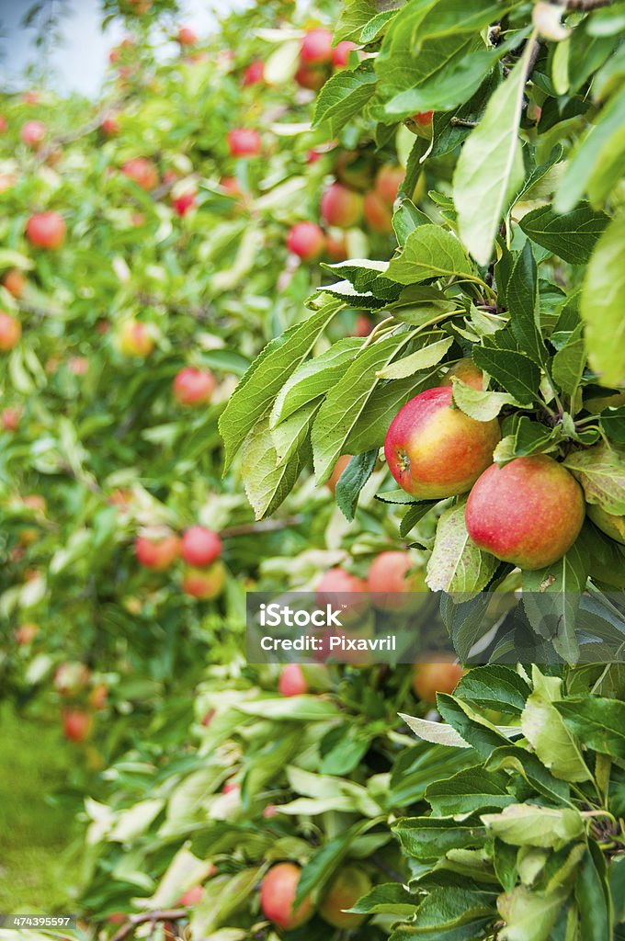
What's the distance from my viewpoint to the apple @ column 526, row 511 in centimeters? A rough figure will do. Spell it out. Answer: eighty-six centimetres
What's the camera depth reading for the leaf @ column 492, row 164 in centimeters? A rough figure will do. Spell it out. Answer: seventy-eight centimetres
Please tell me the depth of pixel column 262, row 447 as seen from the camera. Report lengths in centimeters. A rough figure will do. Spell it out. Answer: ninety-six centimetres
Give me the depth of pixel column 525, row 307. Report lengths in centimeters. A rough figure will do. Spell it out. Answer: eighty-nine centimetres
